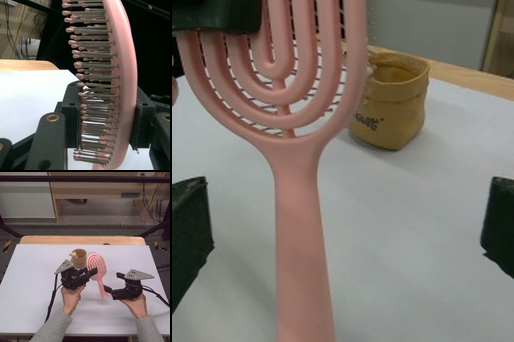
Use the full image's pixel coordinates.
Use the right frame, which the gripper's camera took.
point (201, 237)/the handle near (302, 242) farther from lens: the handle near (302, 242)
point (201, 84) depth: 12cm
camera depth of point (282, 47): 11cm
